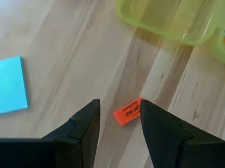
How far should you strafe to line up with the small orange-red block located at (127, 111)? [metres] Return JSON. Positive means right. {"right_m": 0.016}
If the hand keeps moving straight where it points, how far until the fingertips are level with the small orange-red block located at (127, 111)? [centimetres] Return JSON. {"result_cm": 9.8}
